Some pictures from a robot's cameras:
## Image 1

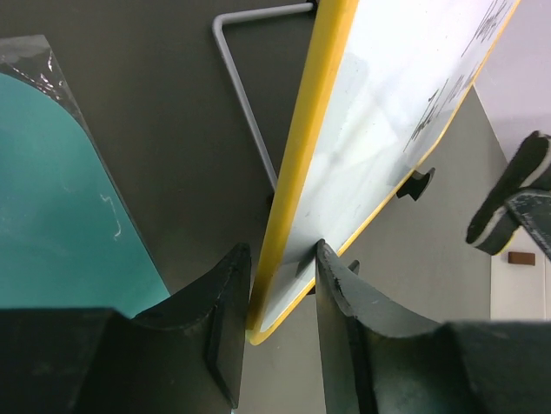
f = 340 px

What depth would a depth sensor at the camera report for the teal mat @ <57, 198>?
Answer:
11.9cm
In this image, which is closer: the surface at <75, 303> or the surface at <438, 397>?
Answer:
the surface at <438, 397>
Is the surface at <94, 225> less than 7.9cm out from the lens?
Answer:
no
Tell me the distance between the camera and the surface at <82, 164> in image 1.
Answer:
12.5cm
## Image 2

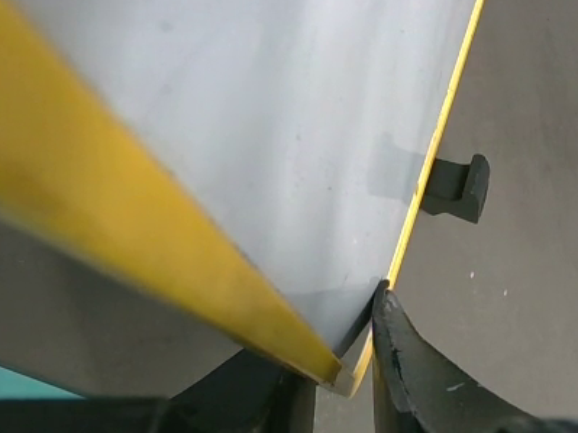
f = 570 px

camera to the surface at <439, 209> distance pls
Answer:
19.3cm
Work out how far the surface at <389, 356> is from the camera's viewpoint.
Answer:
9.7cm
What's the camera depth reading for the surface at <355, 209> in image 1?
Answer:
17.5cm
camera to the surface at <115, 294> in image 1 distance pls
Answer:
13.2cm
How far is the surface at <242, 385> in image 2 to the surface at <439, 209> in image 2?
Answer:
12.6cm
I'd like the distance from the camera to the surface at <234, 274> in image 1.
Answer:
10.7cm
